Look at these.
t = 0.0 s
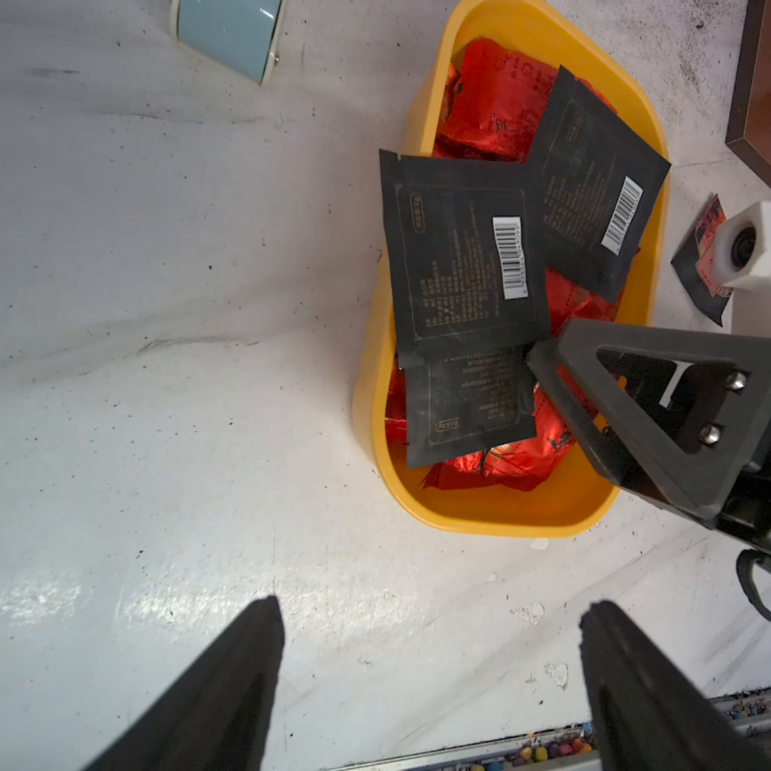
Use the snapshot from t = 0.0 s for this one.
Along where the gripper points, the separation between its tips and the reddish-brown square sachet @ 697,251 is 33.1 cm.
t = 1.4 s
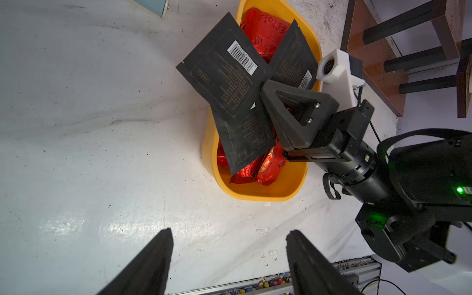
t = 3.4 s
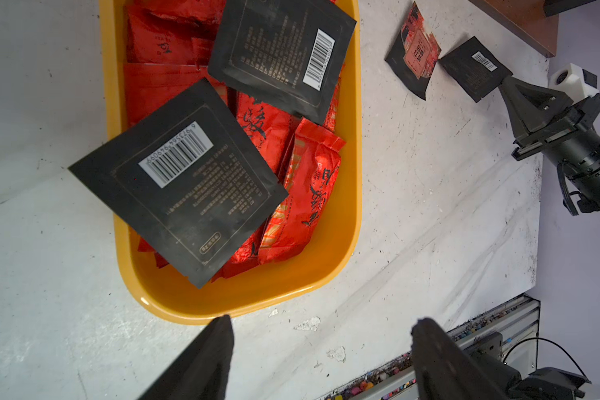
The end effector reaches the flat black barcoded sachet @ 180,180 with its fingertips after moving 8.0 cm left, 2.0 cm up and 7.1 cm forward.
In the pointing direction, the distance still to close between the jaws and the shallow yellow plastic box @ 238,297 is 6.8 cm.
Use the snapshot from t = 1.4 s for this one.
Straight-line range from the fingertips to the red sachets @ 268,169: 15.3 cm.
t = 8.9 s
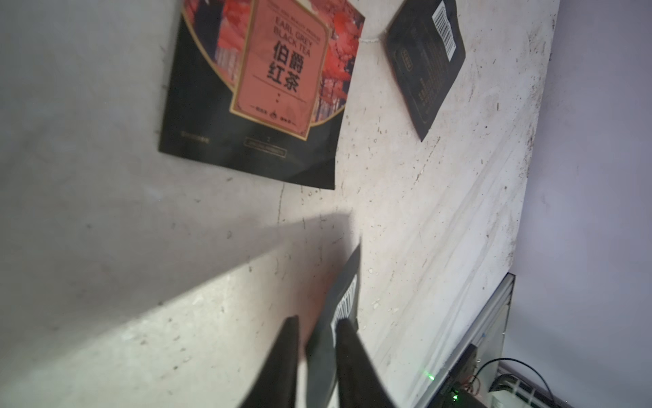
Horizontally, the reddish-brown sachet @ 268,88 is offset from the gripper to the left.
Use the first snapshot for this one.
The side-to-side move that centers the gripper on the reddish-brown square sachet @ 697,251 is 23.2 cm right.
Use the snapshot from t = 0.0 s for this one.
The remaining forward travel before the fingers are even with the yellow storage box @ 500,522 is 9.7 cm.
